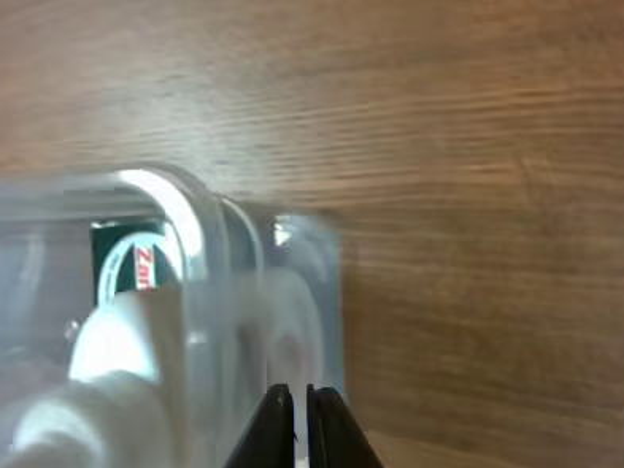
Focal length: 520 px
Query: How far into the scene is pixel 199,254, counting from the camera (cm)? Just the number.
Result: 11
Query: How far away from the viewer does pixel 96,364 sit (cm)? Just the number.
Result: 12
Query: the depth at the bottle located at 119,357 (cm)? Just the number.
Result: 12
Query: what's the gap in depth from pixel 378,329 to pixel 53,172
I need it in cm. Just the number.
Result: 7
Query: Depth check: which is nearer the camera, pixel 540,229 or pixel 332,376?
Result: pixel 540,229
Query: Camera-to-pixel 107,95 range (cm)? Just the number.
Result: 25
